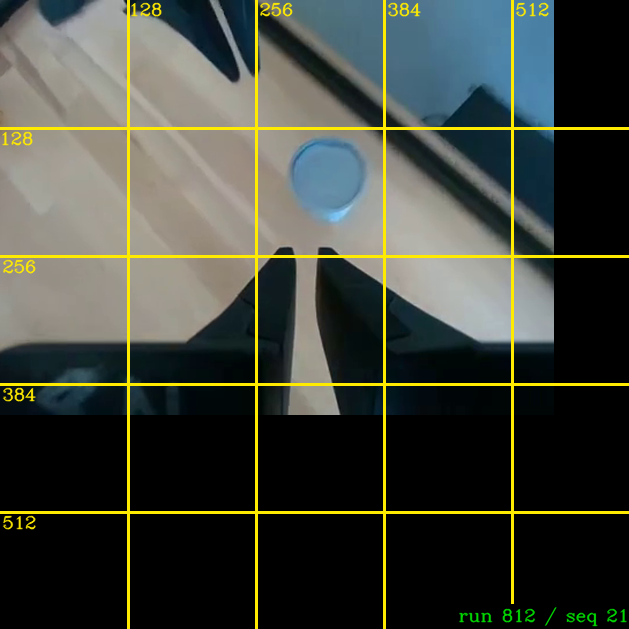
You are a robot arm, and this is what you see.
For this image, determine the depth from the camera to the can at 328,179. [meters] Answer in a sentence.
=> Measured from the camera, the can at 328,179 is 0.32 meters away.
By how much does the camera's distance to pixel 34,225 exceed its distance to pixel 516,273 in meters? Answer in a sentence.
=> The additional distance from the camera to pixel 34,225, beyond pixel 516,273, is 0.08 meters.
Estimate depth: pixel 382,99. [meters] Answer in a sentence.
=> Seen from the camera, pixel 382,99 lies at a depth of 0.39 meters.
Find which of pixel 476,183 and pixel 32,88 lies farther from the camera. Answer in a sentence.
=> Between pixel 476,183 and pixel 32,88, the greater distance from the camera belongs to pixel 32,88.
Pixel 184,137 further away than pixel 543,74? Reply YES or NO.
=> NO.
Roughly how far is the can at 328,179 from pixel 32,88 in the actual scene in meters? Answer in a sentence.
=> In the real scene, the can at 328,179 and pixel 32,88 are separated by 0.41 meters, point to point.
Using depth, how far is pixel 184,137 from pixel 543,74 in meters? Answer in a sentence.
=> A string stretched from pixel 184,137 to pixel 543,74 would measure 1.31 meters.
